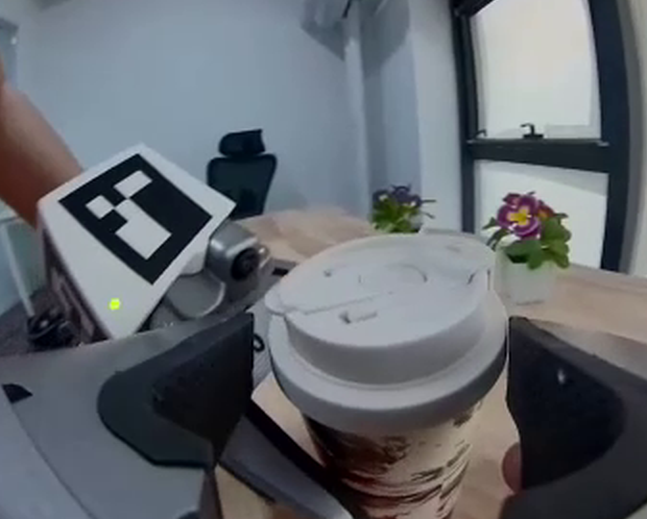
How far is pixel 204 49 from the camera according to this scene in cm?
193.2

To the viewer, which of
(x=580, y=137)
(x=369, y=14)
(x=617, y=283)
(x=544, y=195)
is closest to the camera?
(x=617, y=283)

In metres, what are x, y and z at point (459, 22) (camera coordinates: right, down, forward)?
(0.695, -1.212, 1.063)

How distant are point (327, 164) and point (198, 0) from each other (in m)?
1.836

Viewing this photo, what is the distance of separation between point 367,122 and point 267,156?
78.4 centimetres

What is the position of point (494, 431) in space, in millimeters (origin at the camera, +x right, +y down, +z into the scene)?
(136, 155, 216)

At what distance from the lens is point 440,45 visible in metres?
1.156

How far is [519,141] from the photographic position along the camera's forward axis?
0.986 metres

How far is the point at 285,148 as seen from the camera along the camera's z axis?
7.558ft

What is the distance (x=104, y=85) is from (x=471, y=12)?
2885mm

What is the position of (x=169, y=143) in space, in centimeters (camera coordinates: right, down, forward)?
(-132.7, -90.3, 220.9)

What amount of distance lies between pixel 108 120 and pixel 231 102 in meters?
1.137

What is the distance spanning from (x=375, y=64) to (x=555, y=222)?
205.4 cm

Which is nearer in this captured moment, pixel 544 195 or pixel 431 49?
pixel 544 195

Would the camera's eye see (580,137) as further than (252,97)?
No

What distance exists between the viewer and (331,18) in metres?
1.708

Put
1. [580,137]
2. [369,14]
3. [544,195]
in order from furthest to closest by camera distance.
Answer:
1. [369,14]
2. [544,195]
3. [580,137]

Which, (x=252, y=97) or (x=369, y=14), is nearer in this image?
(x=369, y=14)

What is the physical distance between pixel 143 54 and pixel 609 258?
3.231 metres

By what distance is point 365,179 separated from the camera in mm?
2045

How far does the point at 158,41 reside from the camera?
1.869m

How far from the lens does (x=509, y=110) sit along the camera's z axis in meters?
1.025

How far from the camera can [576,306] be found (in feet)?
1.057
